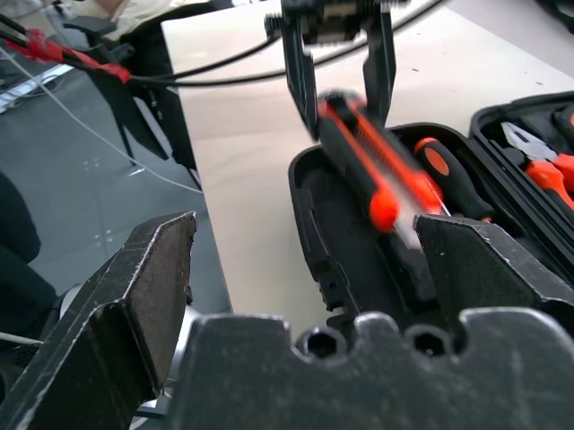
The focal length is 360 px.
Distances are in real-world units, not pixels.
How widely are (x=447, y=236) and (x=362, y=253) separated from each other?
154mm

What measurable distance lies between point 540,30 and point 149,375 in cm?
55.7

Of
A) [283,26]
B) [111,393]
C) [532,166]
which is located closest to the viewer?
[111,393]

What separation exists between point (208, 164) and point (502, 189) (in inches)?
9.36

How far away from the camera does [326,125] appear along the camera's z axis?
22.4 centimetres

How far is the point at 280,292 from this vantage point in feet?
0.770

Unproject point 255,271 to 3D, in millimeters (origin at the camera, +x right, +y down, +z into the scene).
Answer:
(-20, 40, 247)

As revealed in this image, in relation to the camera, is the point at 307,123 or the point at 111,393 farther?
the point at 307,123

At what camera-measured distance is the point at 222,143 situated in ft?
1.143

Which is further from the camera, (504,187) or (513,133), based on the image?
(513,133)

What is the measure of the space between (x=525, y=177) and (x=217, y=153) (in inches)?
9.83

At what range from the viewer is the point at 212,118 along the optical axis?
37.6 cm

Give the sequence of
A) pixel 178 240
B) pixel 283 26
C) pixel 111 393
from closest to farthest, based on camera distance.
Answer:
pixel 111 393 < pixel 178 240 < pixel 283 26

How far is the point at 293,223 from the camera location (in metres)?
0.271

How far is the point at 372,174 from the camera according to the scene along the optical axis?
193mm

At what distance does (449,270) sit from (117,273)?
7.4 cm

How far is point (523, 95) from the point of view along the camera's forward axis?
34.5 centimetres

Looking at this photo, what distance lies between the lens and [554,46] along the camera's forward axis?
0.400 meters

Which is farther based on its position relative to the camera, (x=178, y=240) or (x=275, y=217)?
(x=275, y=217)

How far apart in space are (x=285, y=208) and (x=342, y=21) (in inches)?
5.35

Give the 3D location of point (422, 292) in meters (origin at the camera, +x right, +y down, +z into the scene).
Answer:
(0.078, 0.044, 0.199)

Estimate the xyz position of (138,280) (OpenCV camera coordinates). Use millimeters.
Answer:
(-26, 12, 62)

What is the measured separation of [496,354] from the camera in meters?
0.046
